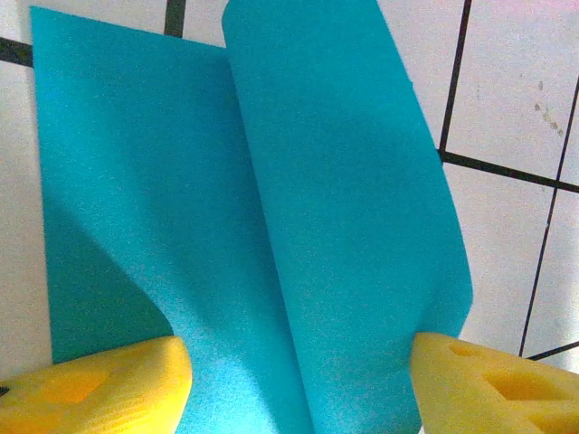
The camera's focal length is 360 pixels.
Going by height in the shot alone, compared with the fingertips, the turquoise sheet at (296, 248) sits higher.
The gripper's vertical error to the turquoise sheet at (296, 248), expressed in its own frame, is 2.8 cm up.
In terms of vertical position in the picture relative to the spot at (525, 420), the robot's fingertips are further up.
